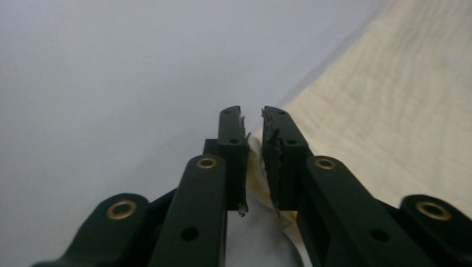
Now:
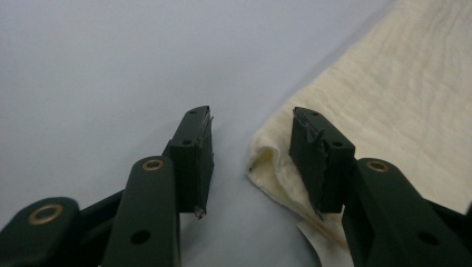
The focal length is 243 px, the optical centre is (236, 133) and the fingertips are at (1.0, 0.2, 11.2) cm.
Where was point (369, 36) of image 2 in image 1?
[345, 55]
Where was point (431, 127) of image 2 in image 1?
[400, 138]
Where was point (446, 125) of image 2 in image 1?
[415, 135]
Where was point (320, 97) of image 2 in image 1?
[302, 111]
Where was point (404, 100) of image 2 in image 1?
[377, 114]
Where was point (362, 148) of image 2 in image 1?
[340, 156]
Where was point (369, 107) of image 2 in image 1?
[345, 120]
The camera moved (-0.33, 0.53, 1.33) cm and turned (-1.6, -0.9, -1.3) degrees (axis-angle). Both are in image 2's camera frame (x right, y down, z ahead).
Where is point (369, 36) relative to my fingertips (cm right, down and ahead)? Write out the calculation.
Match in image 1: (345, 55)
Lens distortion: small
Without the rotation = (345, 55) rotated by (1.6, 0.9, 1.3) degrees = (353, 49)
Disparity in x = 353 - 369 = -16 px
Pixels from centre = 353 - 236 = 117 px
Depth = (focal length * move right - pixels from centre * move ahead) / disparity = (243 * (-0.33) - 117 * 1.33) / (-16) = (-80.19 - 155.61) / (-16) = -235.8 / (-16) = 14.7 cm
Right of the camera = (x - centre x) * depth / focal length = (369 - 236) * 14.7 / 243 = 8.0 cm
Down from the camera = (y - centre y) * depth / focal length = (36 - 133) * 14.7 / 243 = -5.9 cm
From the fingertips = (right, down, depth) - fingertips = (8.0, -5.9, 14.7) - (1.0, 0.2, 11.2) = (7.0, -6.1, 3.5) cm
Is that point where the fingertips would close? no
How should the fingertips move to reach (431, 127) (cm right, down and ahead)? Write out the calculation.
Match in image 1: (400, 138)
Lens distortion: small
Without the rotation = (400, 138) rotated by (1.6, 0.9, 1.3) degrees = (405, 135)
Disparity in x = 405 - 431 = -26 px
Pixels from centre = 405 - 236 = 169 px
Depth = (focal length * move right - pixels from centre * move ahead) / disparity = (243 * (-0.33) - 169 * 1.33) / (-26) = (-80.19 - 224.77) / (-26) = -304.96 / (-26) = 11.7 cm
Right of the camera = (x - centre x) * depth / focal length = (431 - 236) * 11.7 / 243 = 9.4 cm
Down from the camera = (y - centre y) * depth / focal length = (127 - 133) * 11.7 / 243 = -0.3 cm
From the fingertips = (right, down, depth) - fingertips = (9.4, -0.3, 11.7) - (1.0, 0.2, 11.2) = (8.4, -0.5, 0.5) cm
Is that point where the fingertips would close? no
